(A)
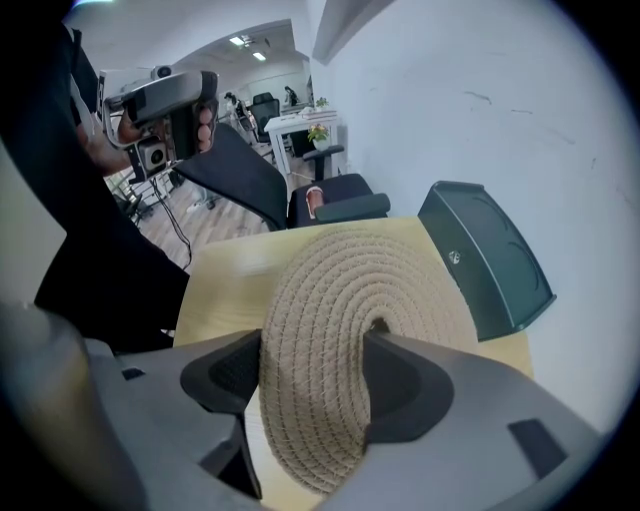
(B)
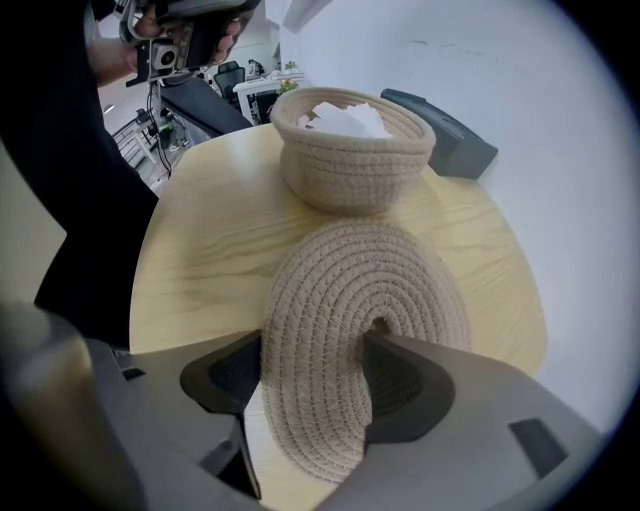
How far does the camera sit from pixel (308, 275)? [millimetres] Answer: 100 mm
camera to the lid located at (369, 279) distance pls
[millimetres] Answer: 101 mm
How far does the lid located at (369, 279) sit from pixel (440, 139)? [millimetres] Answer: 265 mm
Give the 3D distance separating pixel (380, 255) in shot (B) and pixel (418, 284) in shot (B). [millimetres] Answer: 37 mm
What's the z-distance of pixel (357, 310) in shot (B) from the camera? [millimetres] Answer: 95 mm
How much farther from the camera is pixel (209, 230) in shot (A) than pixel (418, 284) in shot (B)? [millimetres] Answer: 1261 mm
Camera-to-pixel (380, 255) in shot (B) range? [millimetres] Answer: 105 mm
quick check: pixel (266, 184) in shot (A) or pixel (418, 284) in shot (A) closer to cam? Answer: pixel (418, 284) in shot (A)
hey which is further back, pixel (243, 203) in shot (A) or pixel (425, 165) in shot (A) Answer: pixel (243, 203) in shot (A)
